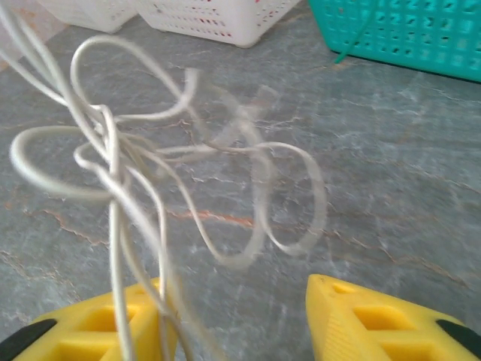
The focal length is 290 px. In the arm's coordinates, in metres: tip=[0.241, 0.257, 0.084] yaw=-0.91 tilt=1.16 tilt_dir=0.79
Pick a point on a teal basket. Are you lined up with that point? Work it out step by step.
Teal basket: at (428, 35)
Spot straight below the gripper: (284, 334)
Error right in the image ≈ 0.118 m
Error up in the image ≈ 0.158 m
Image right, in the arm's axes = (cos(yaw), sin(yaw)) = (cos(-0.91), sin(-0.91)) = (0.614, -0.790)
Image up, in the arm's axes = (-sin(yaw), cos(yaw)) = (0.790, 0.614)
Move = error right × image right + error up × image up = 0.118 × (0.614, -0.790) + 0.158 × (0.790, 0.614) = (0.197, 0.004) m
Goal = tip + move = (0.241, 0.257) + (0.197, 0.004) = (0.438, 0.261) m
Distance to move = √(0.197² + 0.004²) = 0.197 m
Lined up (within 0.02 m)? 0.197 ≥ 0.02, so no
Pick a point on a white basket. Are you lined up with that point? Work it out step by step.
White basket: at (237, 22)
Spot straight below the gripper: (284, 334)
Error right in the image ≈ -0.013 m
Error up in the image ≈ 0.266 m
Image right, in the arm's axes = (cos(yaw), sin(yaw)) = (cos(-0.91), sin(-0.91)) = (0.614, -0.790)
Image up, in the arm's axes = (-sin(yaw), cos(yaw)) = (0.790, 0.614)
Move = error right × image right + error up × image up = -0.013 × (0.614, -0.790) + 0.266 × (0.790, 0.614) = (0.202, 0.174) m
Goal = tip + move = (0.241, 0.257) + (0.202, 0.174) = (0.443, 0.431) m
Distance to move = √(0.202² + 0.174²) = 0.267 m
Lined up (within 0.02 m)? 0.267 ≥ 0.02, so no
